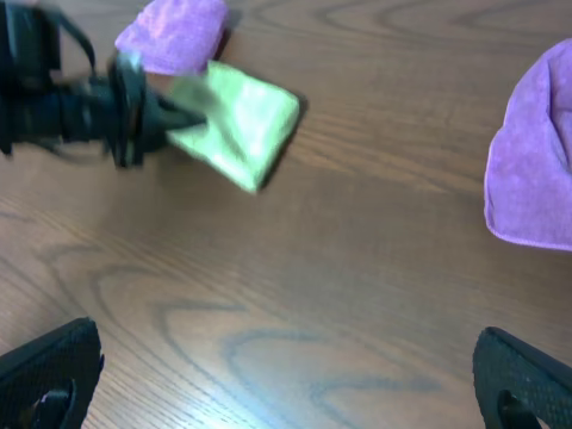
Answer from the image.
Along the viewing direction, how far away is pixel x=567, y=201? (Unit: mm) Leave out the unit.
337
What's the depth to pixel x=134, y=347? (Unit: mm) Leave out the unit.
426
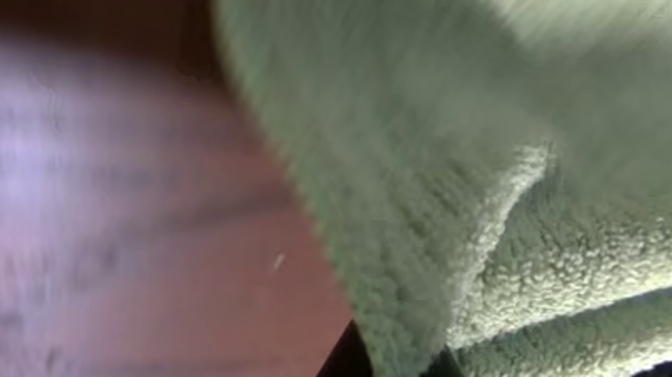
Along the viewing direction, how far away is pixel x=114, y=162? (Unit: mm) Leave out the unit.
96
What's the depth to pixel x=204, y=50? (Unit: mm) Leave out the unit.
89
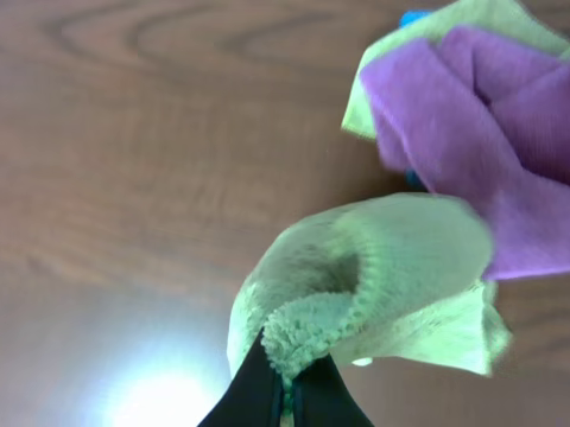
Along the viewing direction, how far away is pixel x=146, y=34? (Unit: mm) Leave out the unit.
381
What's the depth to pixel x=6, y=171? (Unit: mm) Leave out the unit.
378
